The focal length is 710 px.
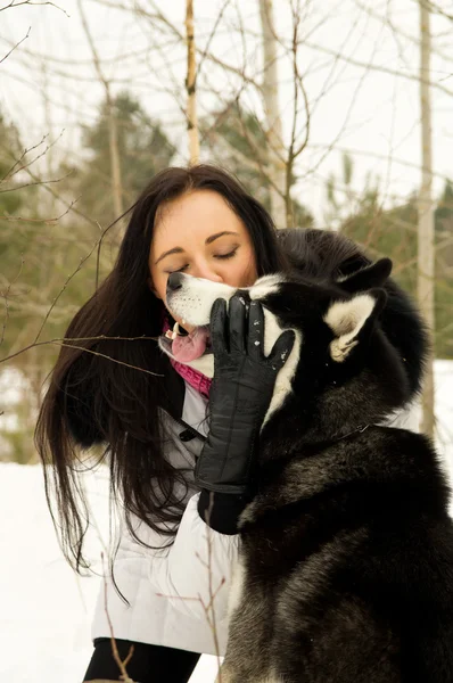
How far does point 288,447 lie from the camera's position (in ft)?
7.23

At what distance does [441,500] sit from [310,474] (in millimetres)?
385

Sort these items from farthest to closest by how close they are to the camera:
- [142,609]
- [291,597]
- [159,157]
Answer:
[159,157], [142,609], [291,597]

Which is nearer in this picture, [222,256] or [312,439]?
[312,439]

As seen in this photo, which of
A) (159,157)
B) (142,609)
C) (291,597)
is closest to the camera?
(291,597)

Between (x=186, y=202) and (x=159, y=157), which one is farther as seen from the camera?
(x=159, y=157)

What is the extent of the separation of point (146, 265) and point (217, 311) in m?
0.64

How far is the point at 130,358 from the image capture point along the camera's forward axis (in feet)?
8.86

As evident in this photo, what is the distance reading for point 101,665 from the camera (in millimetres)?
2467

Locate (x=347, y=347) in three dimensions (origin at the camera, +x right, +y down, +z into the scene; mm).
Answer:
(354, 18, 2080)

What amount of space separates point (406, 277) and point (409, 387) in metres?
6.81

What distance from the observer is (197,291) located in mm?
2223

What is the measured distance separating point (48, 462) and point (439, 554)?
177 centimetres

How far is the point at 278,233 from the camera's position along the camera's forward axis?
2938 mm

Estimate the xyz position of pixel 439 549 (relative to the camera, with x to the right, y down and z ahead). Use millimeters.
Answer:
(574, 558, 1915)

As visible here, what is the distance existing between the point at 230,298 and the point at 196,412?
0.58 m

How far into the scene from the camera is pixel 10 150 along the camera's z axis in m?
7.00

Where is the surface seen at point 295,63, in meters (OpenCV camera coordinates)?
(0.37, -1.51, 3.88)

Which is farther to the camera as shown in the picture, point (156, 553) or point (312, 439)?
point (156, 553)

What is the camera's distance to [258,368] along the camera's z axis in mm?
2139

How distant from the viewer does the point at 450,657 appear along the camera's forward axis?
179 centimetres

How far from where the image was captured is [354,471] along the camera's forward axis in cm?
212

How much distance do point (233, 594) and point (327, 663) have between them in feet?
1.26
